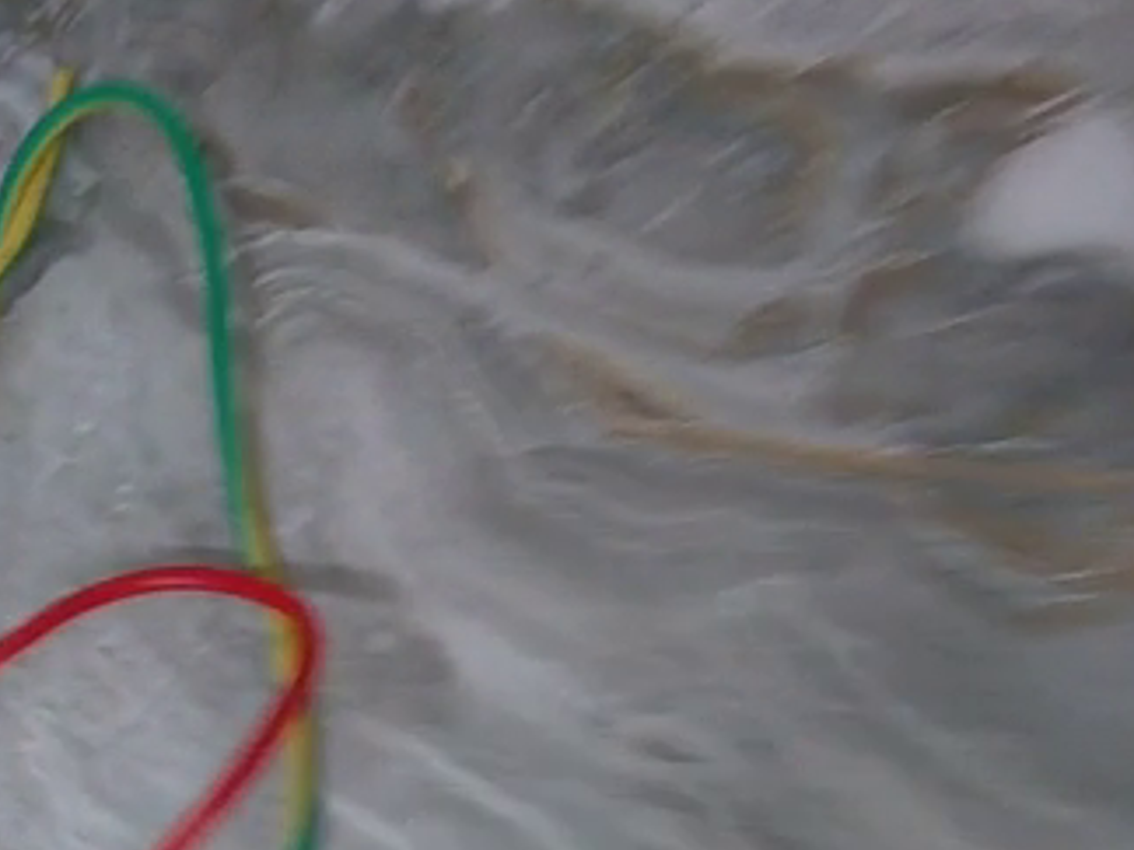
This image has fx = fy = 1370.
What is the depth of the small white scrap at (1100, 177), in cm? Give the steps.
True span ≈ 1.5 cm
Endpoints: (1087, 252), (1112, 114)
Apparent span = sqrt((1112 - 1087)^2 + (252 - 114)^2) = 140 px
Distance from the camera = focal length * true span / apparent span = 1370 * 1.5 / 140 = 14.7 cm
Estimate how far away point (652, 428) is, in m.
0.152
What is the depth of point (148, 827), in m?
0.167
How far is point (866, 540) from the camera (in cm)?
14.3
